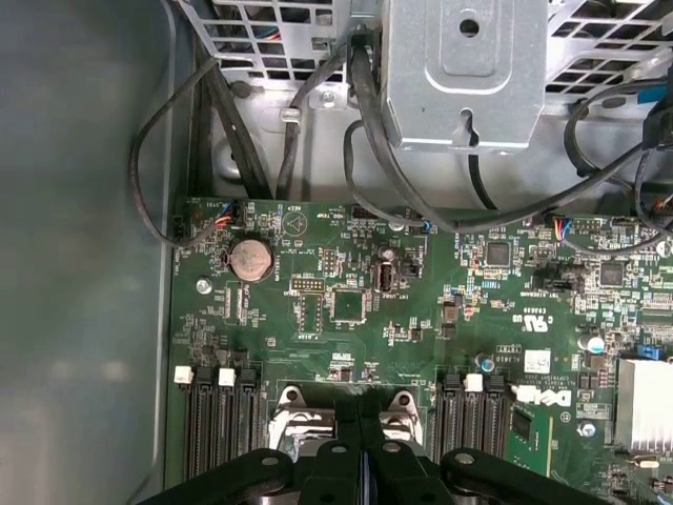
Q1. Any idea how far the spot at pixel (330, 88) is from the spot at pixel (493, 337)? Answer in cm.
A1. approx 15.2 cm

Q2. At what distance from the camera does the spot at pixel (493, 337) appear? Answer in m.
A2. About 0.208 m from the camera.

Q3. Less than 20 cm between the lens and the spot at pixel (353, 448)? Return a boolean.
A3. true

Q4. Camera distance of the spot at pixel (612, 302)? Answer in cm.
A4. Approximately 20.8 cm.

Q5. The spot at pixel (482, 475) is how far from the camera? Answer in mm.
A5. The spot at pixel (482, 475) sits about 100 mm away.

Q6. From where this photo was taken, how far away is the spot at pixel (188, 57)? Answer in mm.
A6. The camera is 207 mm from the spot at pixel (188, 57).

